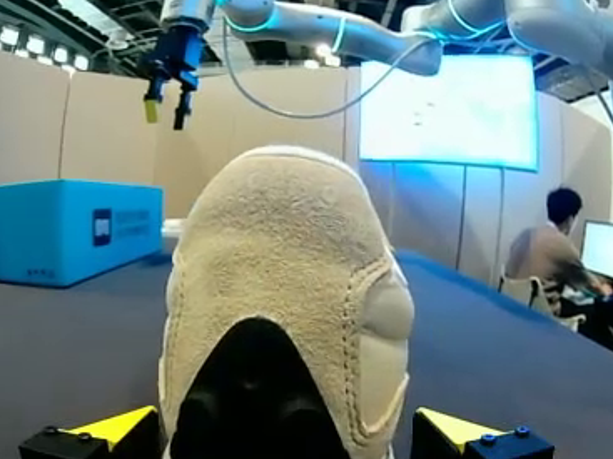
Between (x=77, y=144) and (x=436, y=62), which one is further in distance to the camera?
(x=77, y=144)

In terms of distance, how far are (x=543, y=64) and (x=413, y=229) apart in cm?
327.0

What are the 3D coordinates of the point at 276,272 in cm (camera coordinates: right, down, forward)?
(-0.6, 0.9, 7.0)

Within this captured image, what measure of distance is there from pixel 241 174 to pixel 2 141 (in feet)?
8.14

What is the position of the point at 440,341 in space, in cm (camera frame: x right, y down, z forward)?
(12.3, 9.8, 29.4)

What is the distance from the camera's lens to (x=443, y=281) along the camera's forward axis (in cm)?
59.7

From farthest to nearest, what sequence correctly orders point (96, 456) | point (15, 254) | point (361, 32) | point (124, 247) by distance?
point (361, 32) → point (124, 247) → point (15, 254) → point (96, 456)

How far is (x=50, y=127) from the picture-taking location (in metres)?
1.93

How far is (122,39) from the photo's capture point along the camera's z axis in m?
4.80

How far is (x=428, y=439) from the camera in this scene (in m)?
0.09

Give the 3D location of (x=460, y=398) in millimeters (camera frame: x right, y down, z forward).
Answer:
(100, 104, 191)

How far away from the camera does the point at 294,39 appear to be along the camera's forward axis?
0.68 m

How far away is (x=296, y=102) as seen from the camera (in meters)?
2.35

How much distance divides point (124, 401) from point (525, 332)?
0.38 m

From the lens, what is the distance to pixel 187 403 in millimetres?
62

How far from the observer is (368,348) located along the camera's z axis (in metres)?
0.07

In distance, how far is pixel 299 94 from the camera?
2.34m

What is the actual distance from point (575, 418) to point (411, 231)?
82.69 inches

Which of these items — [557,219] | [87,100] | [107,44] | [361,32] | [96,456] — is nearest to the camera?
[96,456]

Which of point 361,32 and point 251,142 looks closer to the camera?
point 361,32

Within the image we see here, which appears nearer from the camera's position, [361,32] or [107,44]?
[361,32]

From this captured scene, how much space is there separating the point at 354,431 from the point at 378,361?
17 mm

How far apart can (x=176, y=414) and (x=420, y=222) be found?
2.24 metres
